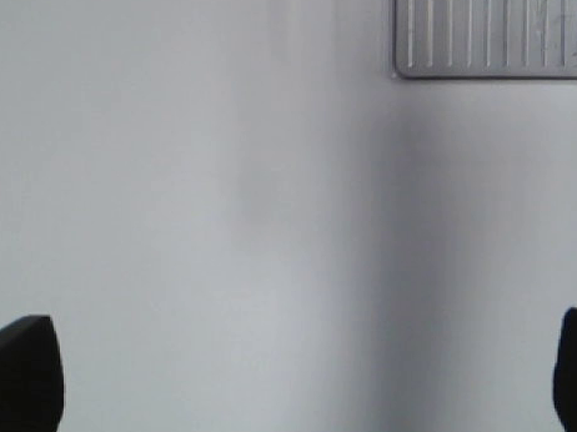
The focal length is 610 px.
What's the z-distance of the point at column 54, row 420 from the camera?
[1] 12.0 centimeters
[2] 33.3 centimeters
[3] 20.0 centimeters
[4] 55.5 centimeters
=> 1
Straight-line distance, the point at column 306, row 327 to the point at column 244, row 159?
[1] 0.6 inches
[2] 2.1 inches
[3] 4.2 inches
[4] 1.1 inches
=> 3
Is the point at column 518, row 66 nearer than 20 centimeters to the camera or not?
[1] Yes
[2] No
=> 2
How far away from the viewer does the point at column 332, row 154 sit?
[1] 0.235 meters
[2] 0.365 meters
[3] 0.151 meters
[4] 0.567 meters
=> 2
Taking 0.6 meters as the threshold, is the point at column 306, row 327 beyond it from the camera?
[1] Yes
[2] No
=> 2
